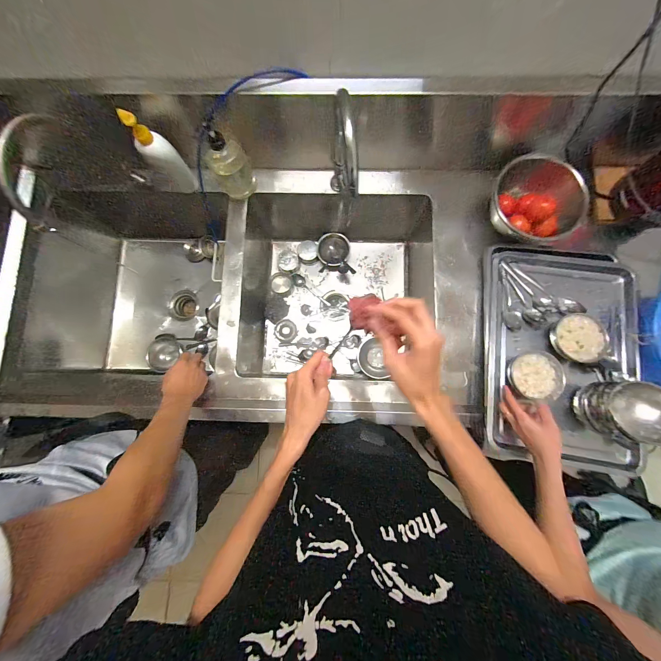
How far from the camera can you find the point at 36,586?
0.820ft

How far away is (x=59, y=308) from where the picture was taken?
0.931 meters

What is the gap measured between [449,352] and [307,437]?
46.6 cm

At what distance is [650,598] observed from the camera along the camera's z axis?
455 millimetres

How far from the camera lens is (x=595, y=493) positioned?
68.6 centimetres

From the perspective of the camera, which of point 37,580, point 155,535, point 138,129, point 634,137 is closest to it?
point 37,580

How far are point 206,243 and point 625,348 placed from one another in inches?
48.90

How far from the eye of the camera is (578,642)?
9.14 inches

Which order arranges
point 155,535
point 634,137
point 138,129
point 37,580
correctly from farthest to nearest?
point 634,137 > point 138,129 > point 155,535 > point 37,580

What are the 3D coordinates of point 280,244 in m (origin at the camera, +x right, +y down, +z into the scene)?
(-0.186, -0.320, 1.044)

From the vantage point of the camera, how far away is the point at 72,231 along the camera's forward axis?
35.83 inches

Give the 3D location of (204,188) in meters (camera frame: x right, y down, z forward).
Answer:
(-0.337, -0.380, 0.745)

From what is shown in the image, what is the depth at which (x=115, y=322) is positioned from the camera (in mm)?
1021

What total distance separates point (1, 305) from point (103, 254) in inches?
13.37

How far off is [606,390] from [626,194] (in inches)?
20.81

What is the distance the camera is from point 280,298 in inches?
39.44

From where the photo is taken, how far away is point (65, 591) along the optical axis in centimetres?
28.0

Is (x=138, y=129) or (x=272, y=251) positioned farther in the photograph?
(x=272, y=251)

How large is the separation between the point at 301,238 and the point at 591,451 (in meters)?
1.086

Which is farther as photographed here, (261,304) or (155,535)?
(261,304)

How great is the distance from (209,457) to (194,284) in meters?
0.682

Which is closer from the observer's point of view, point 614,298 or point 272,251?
point 614,298

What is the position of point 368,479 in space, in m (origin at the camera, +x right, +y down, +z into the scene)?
(0.065, 0.253, 0.474)
